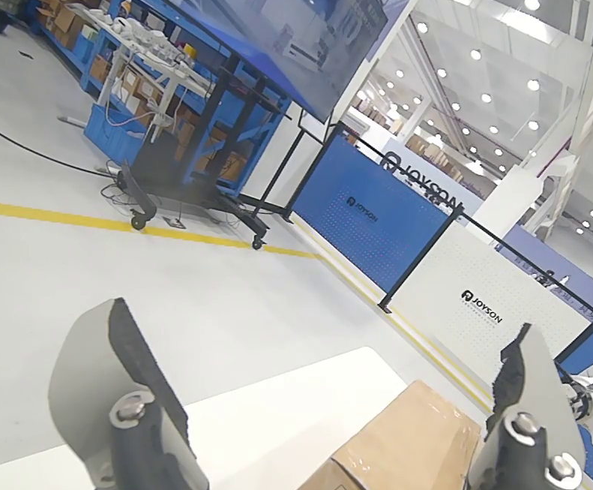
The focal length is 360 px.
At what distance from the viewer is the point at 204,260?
2.214 m

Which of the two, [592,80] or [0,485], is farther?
[592,80]

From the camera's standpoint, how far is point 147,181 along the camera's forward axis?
8.146 feet

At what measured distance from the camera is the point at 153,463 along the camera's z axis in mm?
69

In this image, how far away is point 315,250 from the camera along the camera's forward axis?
3.654m

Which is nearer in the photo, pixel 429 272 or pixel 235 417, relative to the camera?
pixel 235 417

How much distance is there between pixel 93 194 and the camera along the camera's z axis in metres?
2.205

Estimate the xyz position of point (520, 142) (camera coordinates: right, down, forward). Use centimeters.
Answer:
(376.7, -176.1, 597.5)

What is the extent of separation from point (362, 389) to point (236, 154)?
2.639 meters

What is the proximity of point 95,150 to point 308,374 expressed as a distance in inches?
106.01

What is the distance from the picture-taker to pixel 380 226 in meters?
3.391

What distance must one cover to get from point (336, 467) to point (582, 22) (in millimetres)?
5953

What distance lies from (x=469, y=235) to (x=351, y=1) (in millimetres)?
1867

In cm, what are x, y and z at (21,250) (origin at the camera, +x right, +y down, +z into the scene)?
(-107.6, 2.1, 148.8)

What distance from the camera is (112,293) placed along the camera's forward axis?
5.010 feet

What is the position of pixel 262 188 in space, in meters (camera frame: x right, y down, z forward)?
(-0.315, -0.512, 3.534)

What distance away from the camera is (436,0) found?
16.875ft

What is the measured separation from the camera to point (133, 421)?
7.8 cm

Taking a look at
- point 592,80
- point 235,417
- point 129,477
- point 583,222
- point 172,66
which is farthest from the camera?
point 583,222

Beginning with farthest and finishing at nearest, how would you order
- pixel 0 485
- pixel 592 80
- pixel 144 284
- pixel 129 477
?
pixel 592 80 → pixel 144 284 → pixel 0 485 → pixel 129 477

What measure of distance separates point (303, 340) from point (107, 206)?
133.2 centimetres

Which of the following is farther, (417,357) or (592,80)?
(592,80)

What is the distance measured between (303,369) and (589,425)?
1.623 feet
